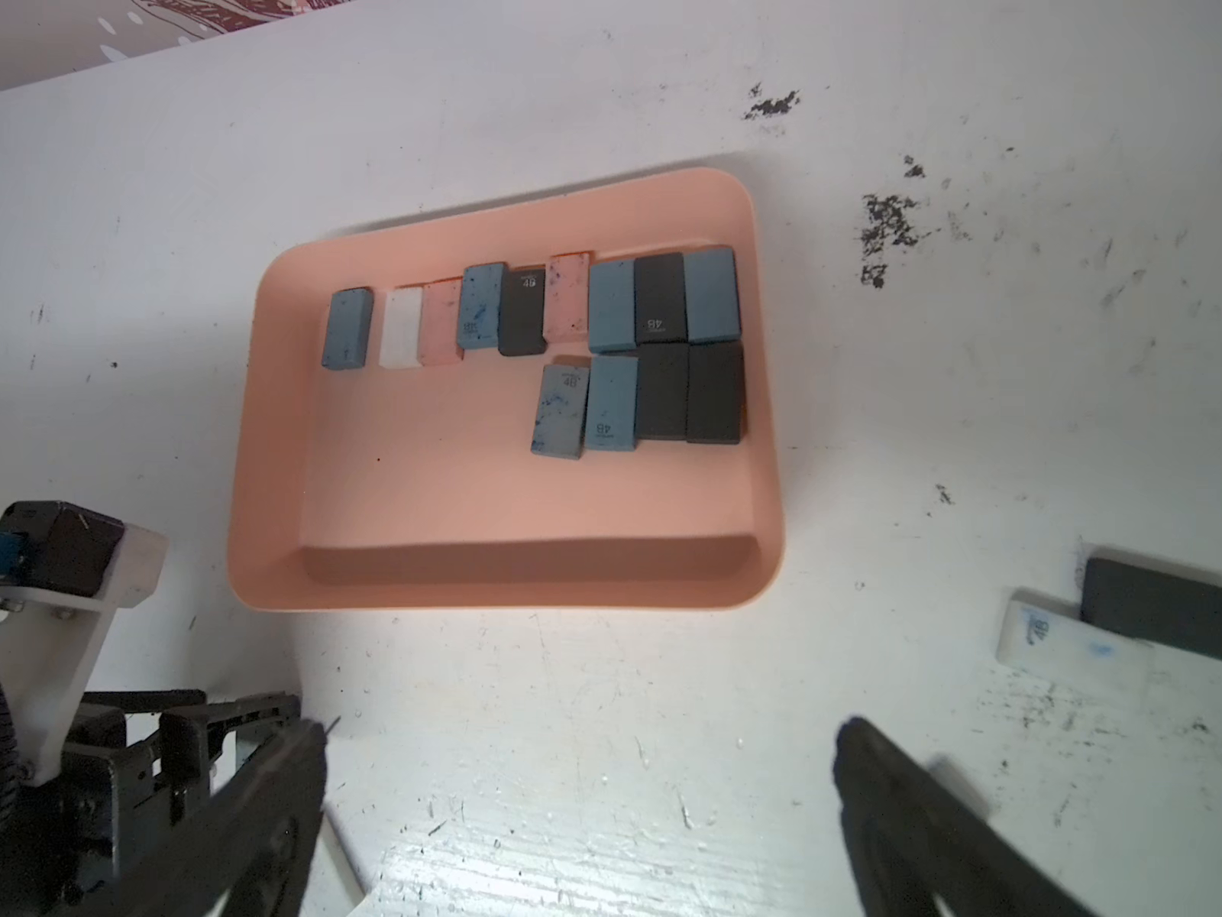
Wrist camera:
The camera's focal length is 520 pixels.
- For the salmon-pink storage box seen at x=399, y=504 to reach the location of the black eraser seen at x=1152, y=606, what distances along the camera's left/right, up/down and forward/back are needed? A rough figure will do.
- right: 0.32 m, down: 0.03 m and back: 0.09 m
- For the white eraser seen at x=1055, y=647 to reach the salmon-pink storage box seen at x=399, y=504, which vertical direction in the image does it need to move?
- up
- Taking the white eraser seen at x=1055, y=647 as the fixed target, in which direction, right or left, must the salmon-pink storage box seen at x=399, y=504 travel within the frame?
- right
- Would the gripper, opening to 0.06 m, be too small for the white eraser seen at x=1055, y=647?
- no
